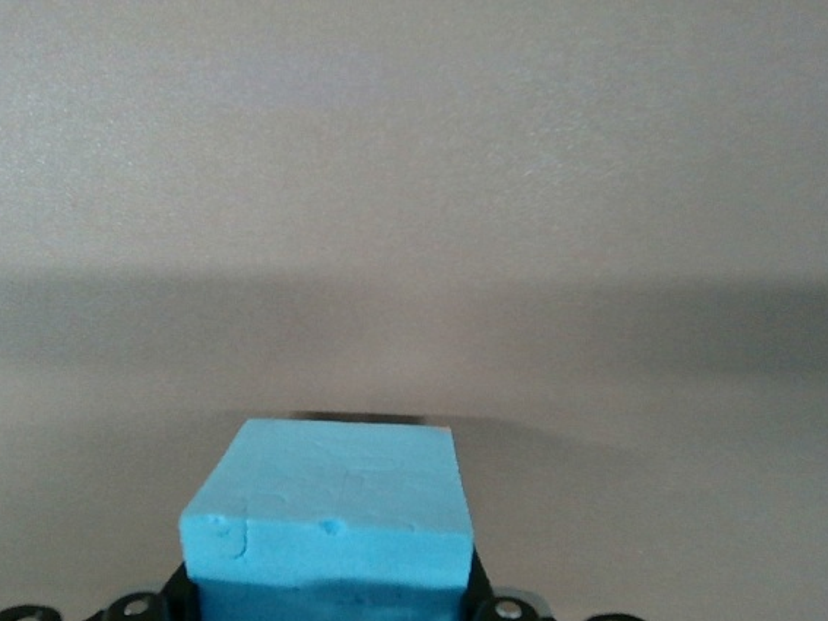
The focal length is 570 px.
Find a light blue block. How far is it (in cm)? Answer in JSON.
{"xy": [329, 532], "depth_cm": 11.1}
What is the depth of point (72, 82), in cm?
16.8
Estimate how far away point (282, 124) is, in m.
0.169
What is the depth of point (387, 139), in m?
0.169
